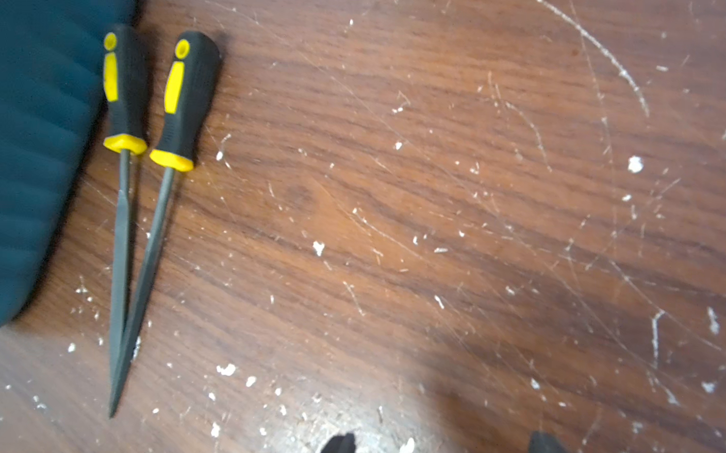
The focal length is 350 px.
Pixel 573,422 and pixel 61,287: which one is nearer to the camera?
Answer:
Pixel 573,422 is closer to the camera.
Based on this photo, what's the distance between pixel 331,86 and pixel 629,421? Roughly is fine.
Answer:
Roughly 17 cm in a straight line.
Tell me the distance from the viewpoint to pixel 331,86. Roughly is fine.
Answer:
The depth is 17 cm.
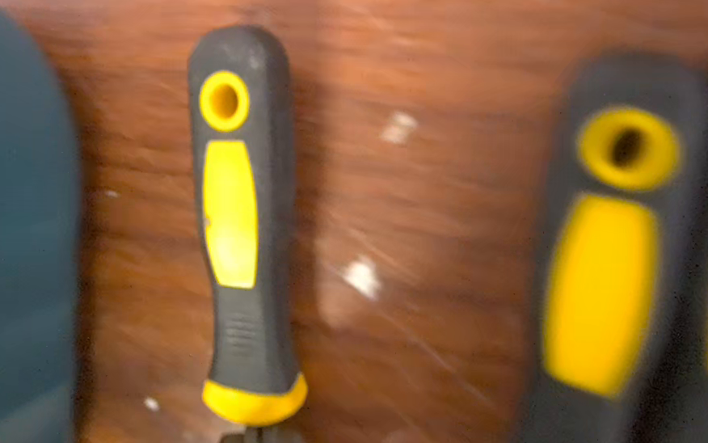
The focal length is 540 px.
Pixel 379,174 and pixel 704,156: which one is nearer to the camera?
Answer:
Pixel 704,156 is closer to the camera.
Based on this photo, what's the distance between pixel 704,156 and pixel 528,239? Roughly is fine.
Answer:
Roughly 3 cm in a straight line.
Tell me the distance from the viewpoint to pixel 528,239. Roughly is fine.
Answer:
The depth is 9 cm.
